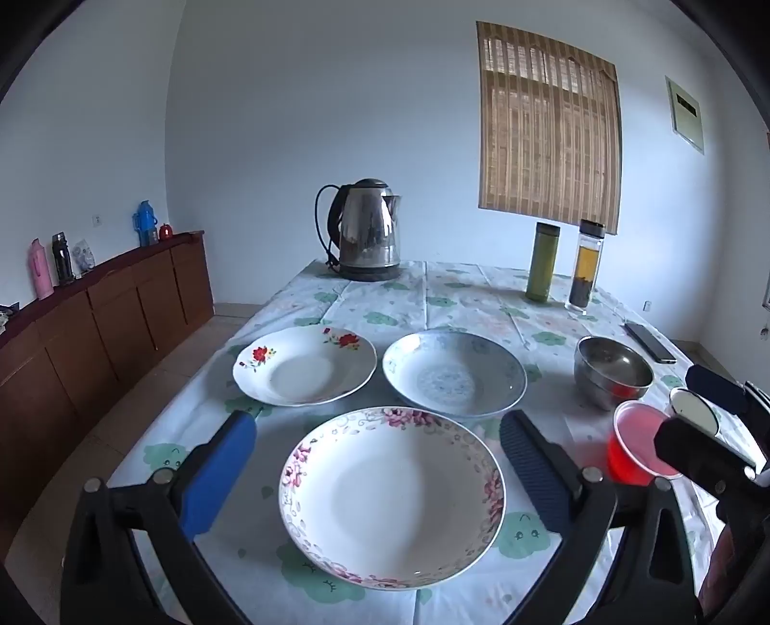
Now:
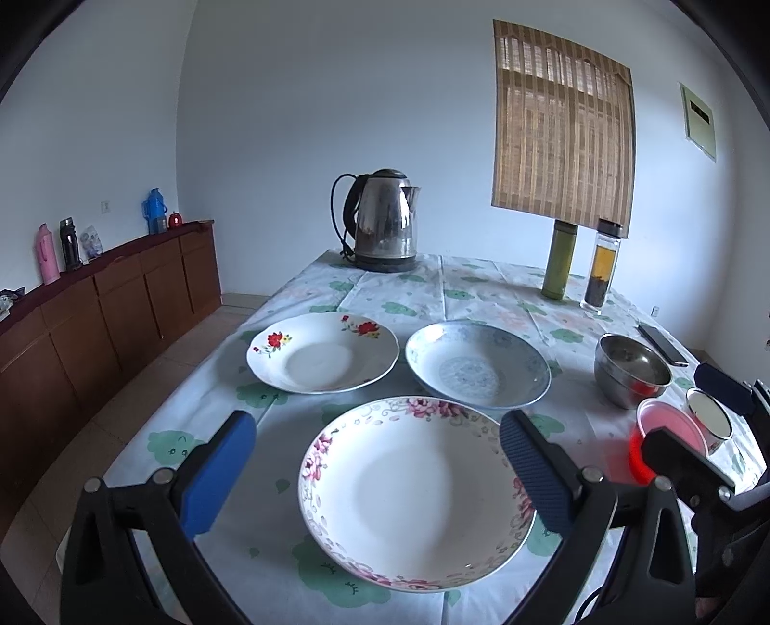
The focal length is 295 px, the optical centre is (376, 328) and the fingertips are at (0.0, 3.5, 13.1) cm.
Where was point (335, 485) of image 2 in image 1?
[314, 491]
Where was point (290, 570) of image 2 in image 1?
[275, 569]
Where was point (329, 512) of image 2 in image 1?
[308, 516]
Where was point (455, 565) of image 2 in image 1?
[424, 566]
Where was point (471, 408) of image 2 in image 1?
[444, 416]
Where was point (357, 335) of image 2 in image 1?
[338, 347]
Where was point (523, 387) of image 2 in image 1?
[500, 394]
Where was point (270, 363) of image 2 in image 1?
[255, 377]
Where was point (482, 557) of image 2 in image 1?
[451, 558]
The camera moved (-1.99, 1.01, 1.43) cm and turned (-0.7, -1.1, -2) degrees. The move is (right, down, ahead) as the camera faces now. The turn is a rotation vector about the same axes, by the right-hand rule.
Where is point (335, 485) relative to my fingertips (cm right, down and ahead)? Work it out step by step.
Match in image 1: (314, 491)
Lens distortion: too large to triangulate
Depth ≈ 20.0 cm
Right of the camera ≈ -3.1 cm
Down from the camera ≈ 11.9 cm
From the fingertips = (right, down, depth) − fingertips = (-3.1, 11.9, 20.0) − (0.0, 3.5, 13.1) = (-3.1, 8.4, 6.9) cm
Between the fingers? no
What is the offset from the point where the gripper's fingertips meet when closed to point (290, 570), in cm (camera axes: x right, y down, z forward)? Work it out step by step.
Match in image 1: (275, 569)
Lens distortion: too large to triangulate
Depth ≈ 13.9 cm
Right of the camera ≈ -5.6 cm
Down from the camera ≈ 15.9 cm
From the fingertips = (right, down, depth) − fingertips = (-5.6, 15.9, 13.9) − (0.0, 3.5, 13.1) = (-5.6, 12.4, 0.8) cm
Between the fingers? no
